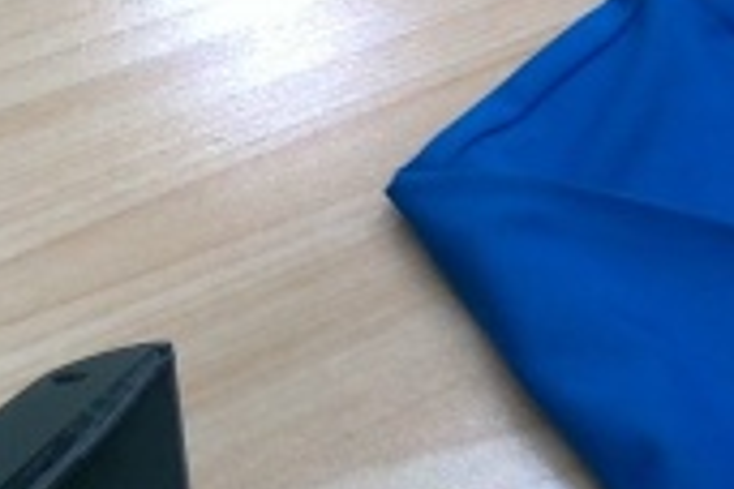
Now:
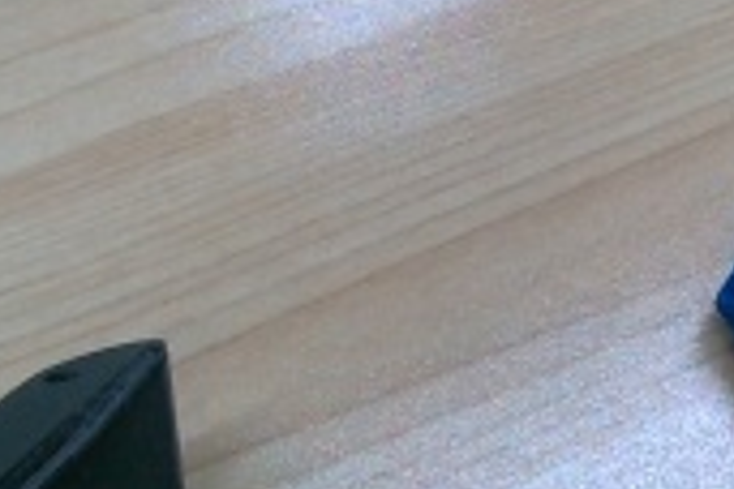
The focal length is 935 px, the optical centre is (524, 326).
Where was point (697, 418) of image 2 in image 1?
[373, 268]
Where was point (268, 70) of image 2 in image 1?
[97, 72]
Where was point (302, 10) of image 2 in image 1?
[124, 34]
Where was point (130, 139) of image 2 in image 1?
out of view
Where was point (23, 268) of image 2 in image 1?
out of view
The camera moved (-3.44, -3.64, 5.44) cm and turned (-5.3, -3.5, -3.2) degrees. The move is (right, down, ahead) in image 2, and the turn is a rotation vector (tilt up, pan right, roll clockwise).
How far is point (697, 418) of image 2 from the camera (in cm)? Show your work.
Same point in image 1: (373, 268)
Lens distortion: small
Corrected for the turn = (373, 268) rotated by (5.3, 3.5, 3.2) degrees = (436, 174)
Shift in x = 436 - 697 = -261 px
Pixels from centre = 436 - 524 = -88 px
Depth = (focal length * move right - pixels from centre * move ahead) / shift = (935 * (-3.44) - (-88) * 5.44) / (-261) = (-3216.4 - (-478.72)) / (-261) = -2737.68 / (-261) = 10.5 cm
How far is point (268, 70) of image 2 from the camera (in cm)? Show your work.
Same point in image 1: (97, 72)
Lens distortion: small
Corrected for the turn = (97, 72) rotated by (5.3, 3.5, 3.2) degrees = (169, -38)
Shift in y = -38 - 70 = -108 px
Pixels from centre = -38 - 326 = -364 px
Depth = (focal length * move down - pixels from centre * move ahead) / shift = (935 * (-3.64) - (-364) * 5.44) / (-108) = (-3403.4 - (-1980.16)) / (-108) = -1423.24 / (-108) = 13.2 cm
